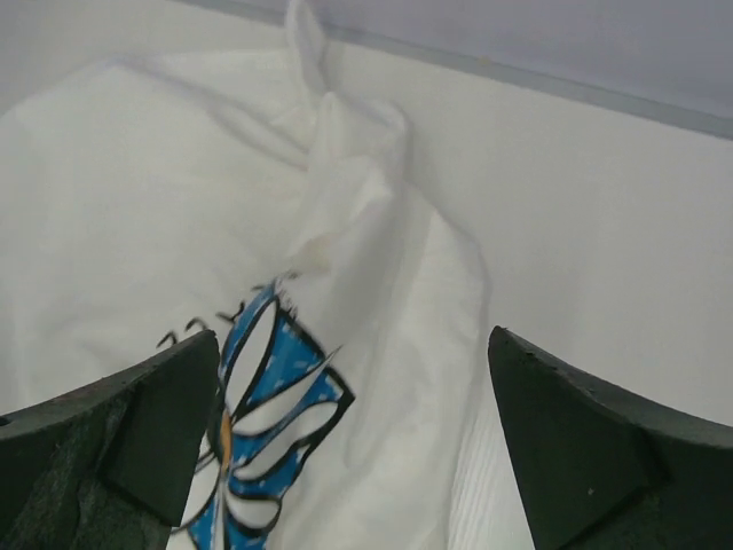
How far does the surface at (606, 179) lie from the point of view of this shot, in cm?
The depth is 39.4 cm.
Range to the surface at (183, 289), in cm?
Approximately 38.3 cm.
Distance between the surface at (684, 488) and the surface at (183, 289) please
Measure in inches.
Somewhere around 15.0 in.
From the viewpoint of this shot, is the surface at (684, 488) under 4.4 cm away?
no
